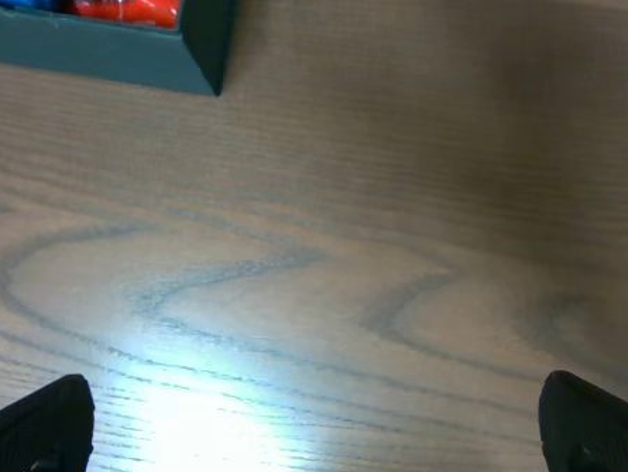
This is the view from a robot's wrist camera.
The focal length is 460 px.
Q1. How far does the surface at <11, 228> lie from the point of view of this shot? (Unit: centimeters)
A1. 27.8 cm

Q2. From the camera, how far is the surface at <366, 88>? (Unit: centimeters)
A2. 28.2 cm

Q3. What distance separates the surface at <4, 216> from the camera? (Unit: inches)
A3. 11.0 in

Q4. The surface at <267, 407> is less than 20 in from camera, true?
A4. Yes

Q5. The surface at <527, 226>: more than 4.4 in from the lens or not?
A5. Yes

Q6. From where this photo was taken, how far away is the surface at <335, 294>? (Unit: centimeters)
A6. 27.5 cm

